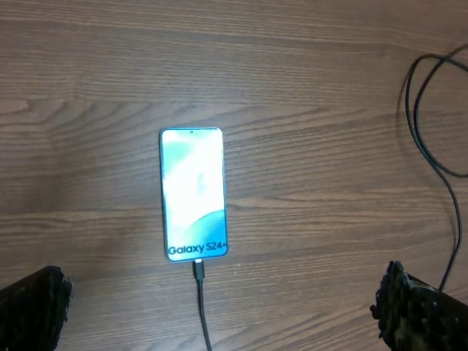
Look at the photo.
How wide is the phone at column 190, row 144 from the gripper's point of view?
Around 2.9 in across.

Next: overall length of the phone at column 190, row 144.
It measures roughly 6.1 in.

